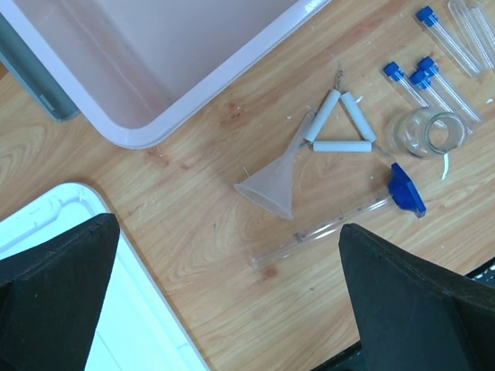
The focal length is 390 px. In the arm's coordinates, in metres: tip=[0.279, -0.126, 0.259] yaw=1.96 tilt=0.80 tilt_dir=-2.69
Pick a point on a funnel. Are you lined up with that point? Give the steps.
Funnel: at (265, 189)
Going straight down, the gripper lands at: (244, 181)
Offset right in the image ≈ 0.019 m
Offset up in the image ≈ -0.006 m
Image right, in the arm's axes = (cos(yaw), sin(yaw)) = (cos(1.96), sin(1.96)) = (-0.379, 0.925)
Image up, in the arm's axes = (-sin(yaw), cos(yaw)) = (-0.925, -0.379)
Move = offset right × image right + offset up × image up = 0.019 × (-0.379, 0.925) + (-0.006) × (-0.925, -0.379) = (-0.002, 0.020) m
New position = tip + move = (0.279, -0.126) + (-0.002, 0.020) = (0.277, -0.106) m
Distance to move = √((-0.002)² + 0.020²) = 0.02010 m
Lined up (within 0.02 m)? 0.02010 ≥ 0.02, so no
